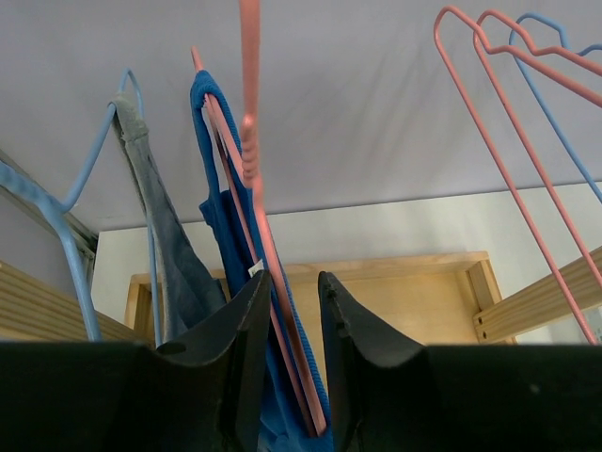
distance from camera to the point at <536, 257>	0.647 m
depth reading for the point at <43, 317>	0.301 m
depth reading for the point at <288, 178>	0.585 m
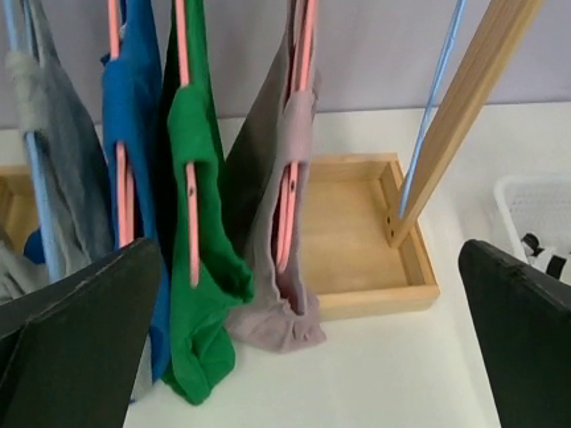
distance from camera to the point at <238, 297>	0.442 m
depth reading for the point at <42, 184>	0.321 m
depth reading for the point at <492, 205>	0.813 m
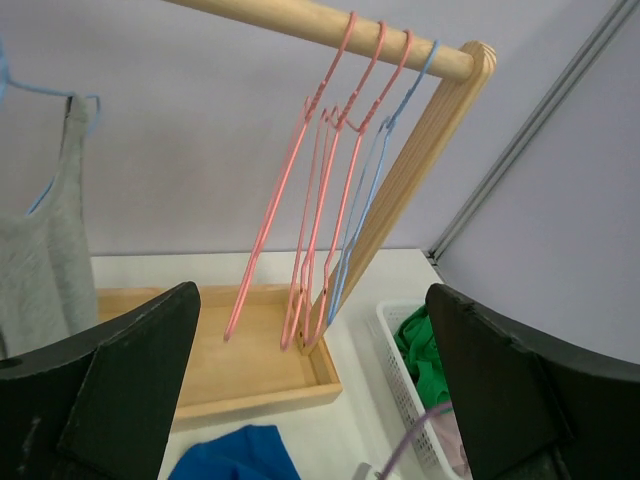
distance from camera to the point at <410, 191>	0.482 m
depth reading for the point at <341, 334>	0.817 m
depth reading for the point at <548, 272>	0.897 m
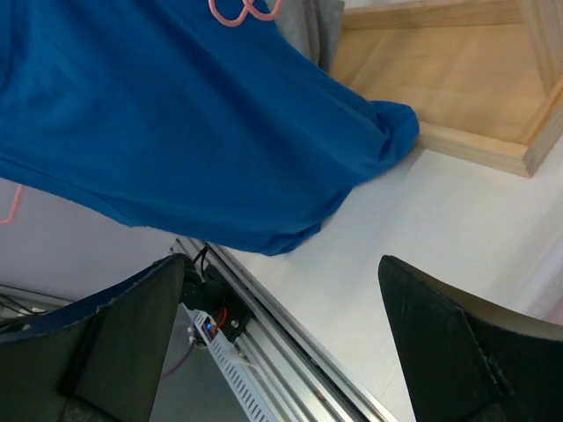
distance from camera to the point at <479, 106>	0.484 m
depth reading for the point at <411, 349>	0.113 m
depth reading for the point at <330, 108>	0.447 m
